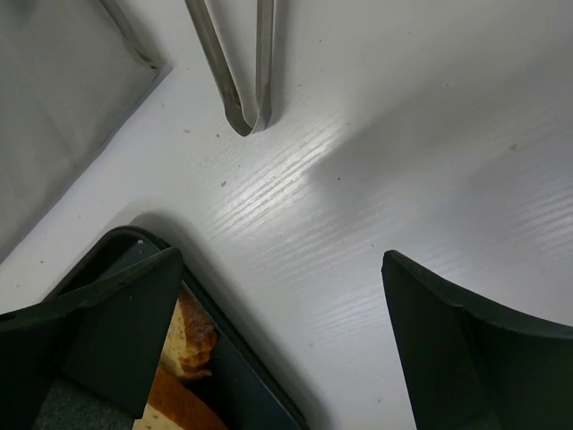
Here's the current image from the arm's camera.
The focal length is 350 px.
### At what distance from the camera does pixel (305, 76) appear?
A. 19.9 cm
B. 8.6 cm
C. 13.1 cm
A

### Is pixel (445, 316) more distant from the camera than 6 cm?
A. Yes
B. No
A

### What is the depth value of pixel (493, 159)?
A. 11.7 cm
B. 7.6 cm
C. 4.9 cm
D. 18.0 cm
D

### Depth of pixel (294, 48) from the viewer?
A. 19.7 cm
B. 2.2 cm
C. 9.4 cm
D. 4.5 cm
A

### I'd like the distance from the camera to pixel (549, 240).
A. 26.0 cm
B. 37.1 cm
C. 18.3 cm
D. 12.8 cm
C

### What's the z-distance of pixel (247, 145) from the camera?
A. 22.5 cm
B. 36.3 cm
A

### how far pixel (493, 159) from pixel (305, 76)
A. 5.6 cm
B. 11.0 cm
B

